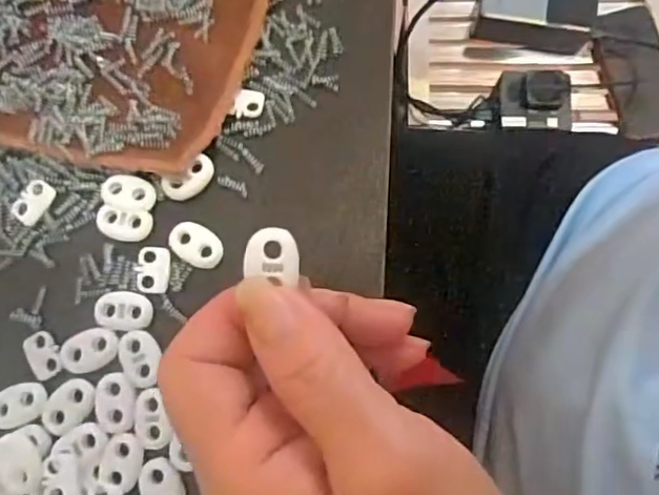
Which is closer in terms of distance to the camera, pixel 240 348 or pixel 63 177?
pixel 240 348

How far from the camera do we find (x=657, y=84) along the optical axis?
706 millimetres

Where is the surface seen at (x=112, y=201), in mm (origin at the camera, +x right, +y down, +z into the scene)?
(-88, -19, 249)

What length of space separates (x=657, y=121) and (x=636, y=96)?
38 millimetres

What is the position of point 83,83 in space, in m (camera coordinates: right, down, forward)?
(-0.104, -0.069, 0.259)

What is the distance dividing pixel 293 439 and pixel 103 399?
0.112 metres

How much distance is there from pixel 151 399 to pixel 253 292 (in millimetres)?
95

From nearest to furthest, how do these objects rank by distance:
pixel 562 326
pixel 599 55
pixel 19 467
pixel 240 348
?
1. pixel 240 348
2. pixel 19 467
3. pixel 562 326
4. pixel 599 55

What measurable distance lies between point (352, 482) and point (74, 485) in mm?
133

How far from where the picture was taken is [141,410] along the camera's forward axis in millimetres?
233

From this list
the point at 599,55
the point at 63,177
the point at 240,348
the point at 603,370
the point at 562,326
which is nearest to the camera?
the point at 240,348

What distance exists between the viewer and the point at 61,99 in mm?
257

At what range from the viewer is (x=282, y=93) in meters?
0.260

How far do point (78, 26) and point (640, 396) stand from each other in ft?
0.950

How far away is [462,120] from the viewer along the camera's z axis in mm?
719

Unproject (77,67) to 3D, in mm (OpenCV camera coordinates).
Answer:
(-107, -76, 261)

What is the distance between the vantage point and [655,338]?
0.893 feet

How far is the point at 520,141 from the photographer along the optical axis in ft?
2.370

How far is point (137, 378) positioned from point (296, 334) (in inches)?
4.14

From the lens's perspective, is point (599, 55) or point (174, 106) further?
point (599, 55)

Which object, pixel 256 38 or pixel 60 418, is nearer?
pixel 60 418

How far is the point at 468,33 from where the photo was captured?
2.430 ft

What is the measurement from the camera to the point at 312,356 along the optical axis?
15.3 cm
